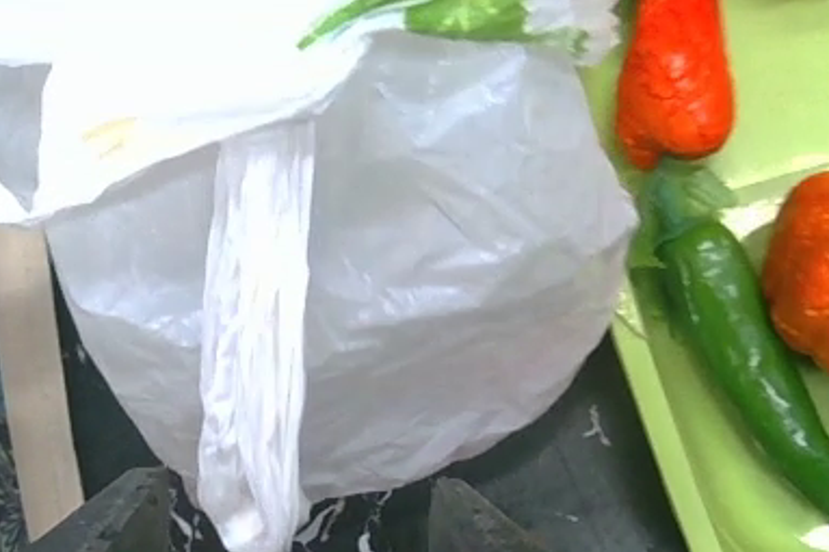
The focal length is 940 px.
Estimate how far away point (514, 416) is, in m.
0.290
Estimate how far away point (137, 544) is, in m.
0.125
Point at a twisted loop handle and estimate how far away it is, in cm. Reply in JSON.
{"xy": [258, 379], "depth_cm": 18.1}
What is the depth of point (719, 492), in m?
0.334
